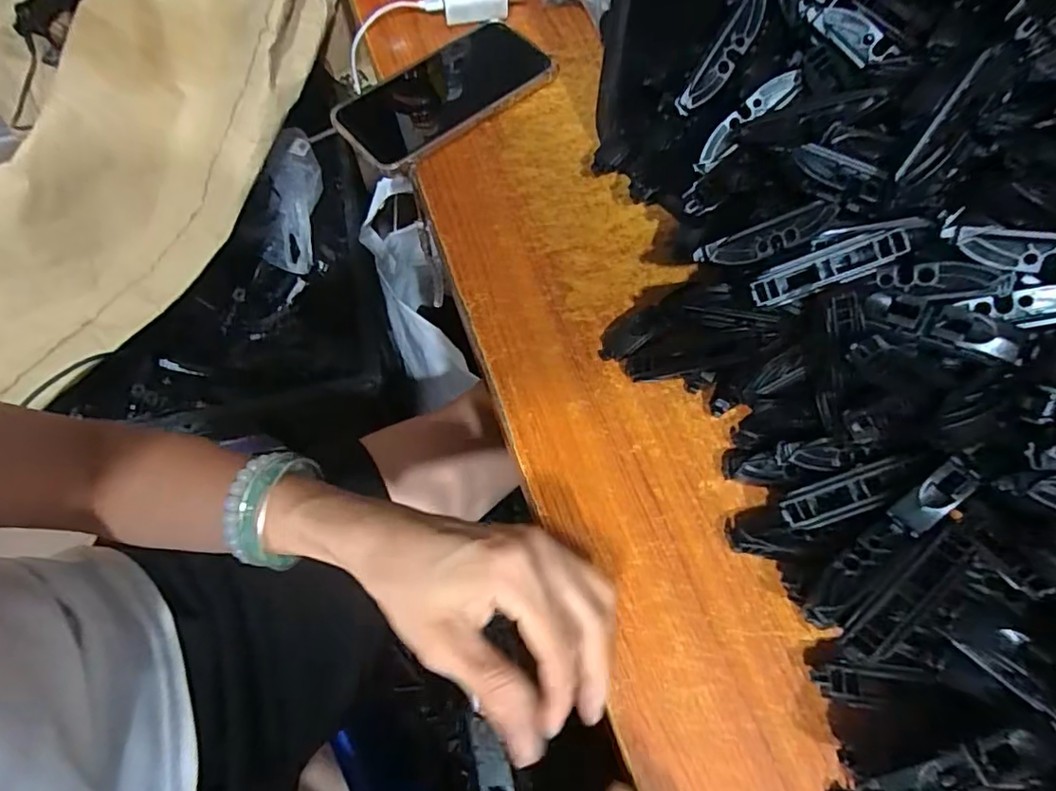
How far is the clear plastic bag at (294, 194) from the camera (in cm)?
78.9
